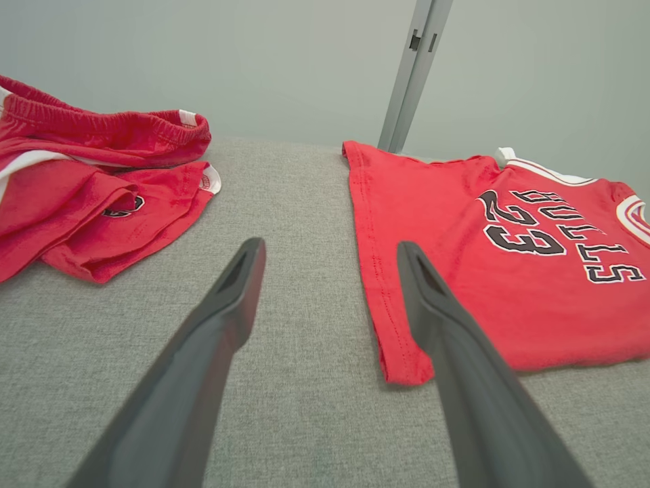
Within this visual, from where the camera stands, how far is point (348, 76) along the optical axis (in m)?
0.632

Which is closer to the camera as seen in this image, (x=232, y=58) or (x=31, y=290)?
(x=31, y=290)

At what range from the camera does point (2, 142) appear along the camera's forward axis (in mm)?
211

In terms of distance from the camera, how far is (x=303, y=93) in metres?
0.628

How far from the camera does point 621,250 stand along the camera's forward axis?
0.314m

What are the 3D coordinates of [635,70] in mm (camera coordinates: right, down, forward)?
(685, -383, 689)

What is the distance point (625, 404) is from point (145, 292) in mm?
308

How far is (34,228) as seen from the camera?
0.203 meters

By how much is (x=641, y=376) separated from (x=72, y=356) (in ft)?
1.152

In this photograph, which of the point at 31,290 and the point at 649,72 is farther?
the point at 649,72

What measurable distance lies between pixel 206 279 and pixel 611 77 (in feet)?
3.087

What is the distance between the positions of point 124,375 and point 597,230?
42.8 centimetres

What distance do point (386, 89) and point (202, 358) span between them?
0.710m

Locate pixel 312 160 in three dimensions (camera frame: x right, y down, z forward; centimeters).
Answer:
(-1.4, -9.5, 37.3)

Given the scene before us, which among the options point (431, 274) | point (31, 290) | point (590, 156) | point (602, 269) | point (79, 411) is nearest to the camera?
point (431, 274)

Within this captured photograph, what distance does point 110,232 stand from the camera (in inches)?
8.79

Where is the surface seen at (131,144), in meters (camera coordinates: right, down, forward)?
(-0.165, -0.085, 0.273)

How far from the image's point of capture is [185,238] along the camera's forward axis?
238 mm

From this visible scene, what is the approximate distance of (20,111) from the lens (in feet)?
0.724

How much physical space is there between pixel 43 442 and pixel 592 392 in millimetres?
298

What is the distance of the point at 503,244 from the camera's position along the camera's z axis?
29.6 cm

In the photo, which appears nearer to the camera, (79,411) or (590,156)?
(79,411)

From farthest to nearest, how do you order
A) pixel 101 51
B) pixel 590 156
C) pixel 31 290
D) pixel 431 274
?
pixel 590 156 > pixel 101 51 > pixel 31 290 > pixel 431 274
